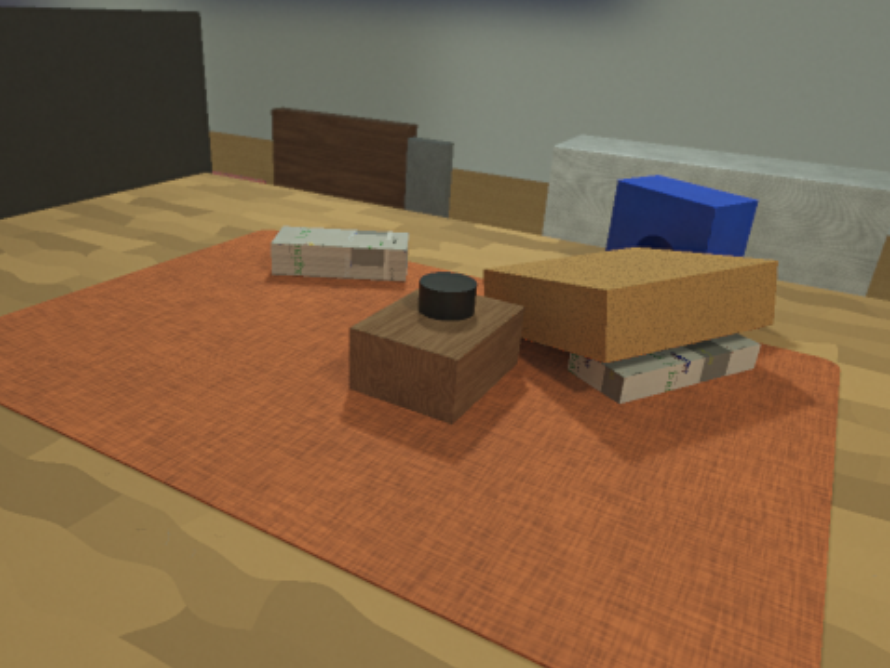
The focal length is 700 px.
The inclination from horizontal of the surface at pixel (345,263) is 90°.
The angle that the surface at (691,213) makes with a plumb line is 1°.
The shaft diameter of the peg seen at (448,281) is 3 centimetres.
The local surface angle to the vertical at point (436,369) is 0°.
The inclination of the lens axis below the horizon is 24°.
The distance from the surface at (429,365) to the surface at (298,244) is 24 centimetres.
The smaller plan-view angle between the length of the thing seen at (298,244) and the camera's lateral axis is 1°.
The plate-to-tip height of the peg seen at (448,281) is 2 centimetres.
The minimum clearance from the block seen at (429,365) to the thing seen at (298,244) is 11 centimetres.
